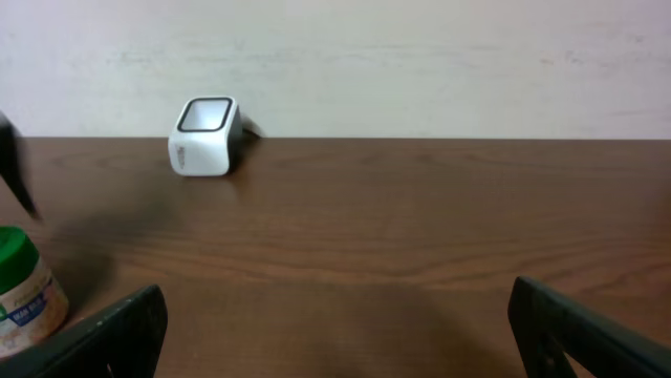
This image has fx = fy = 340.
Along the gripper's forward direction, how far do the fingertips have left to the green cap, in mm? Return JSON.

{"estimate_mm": 132}

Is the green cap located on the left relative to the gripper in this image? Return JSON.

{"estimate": true}

